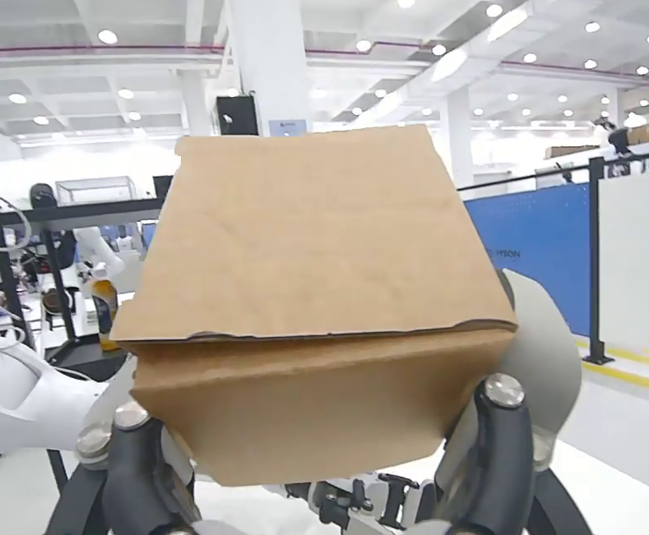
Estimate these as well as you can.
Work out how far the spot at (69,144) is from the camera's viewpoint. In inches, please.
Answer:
210.9 in from the camera.
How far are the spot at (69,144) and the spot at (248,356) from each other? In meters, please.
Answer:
Roughly 6.499 m in a straight line.
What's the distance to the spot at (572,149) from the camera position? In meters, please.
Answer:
Depth: 5.946 m.
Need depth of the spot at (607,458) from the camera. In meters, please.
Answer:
1.403 m or so.
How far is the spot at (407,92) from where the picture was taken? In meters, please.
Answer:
6.208 m from the camera.
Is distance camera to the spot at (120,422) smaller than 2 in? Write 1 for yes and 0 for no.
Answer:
0
